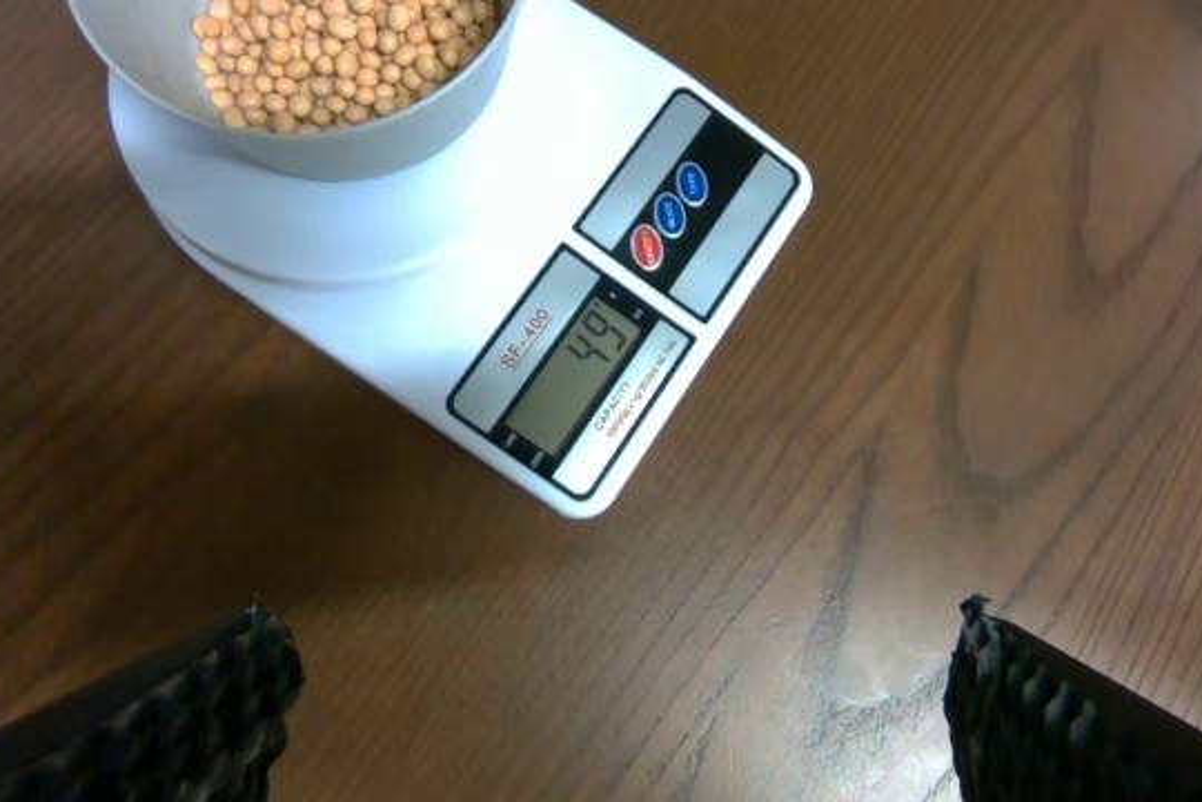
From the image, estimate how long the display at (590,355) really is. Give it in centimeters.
about 5.1 cm
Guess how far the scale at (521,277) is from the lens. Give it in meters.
about 0.236 m
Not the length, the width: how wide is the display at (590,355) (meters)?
about 0.019 m
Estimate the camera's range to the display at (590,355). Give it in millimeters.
about 237 mm
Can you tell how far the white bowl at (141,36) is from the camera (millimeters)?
about 188 mm
